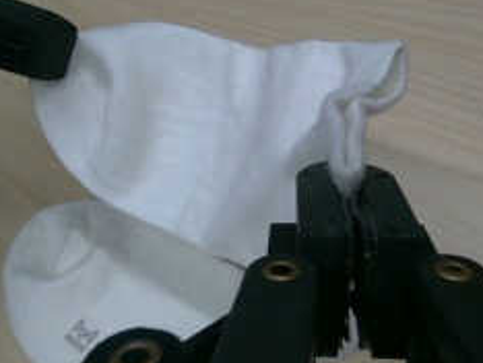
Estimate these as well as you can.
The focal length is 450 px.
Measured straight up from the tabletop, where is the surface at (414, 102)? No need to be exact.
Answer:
0 cm
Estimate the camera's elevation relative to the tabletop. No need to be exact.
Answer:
19 cm
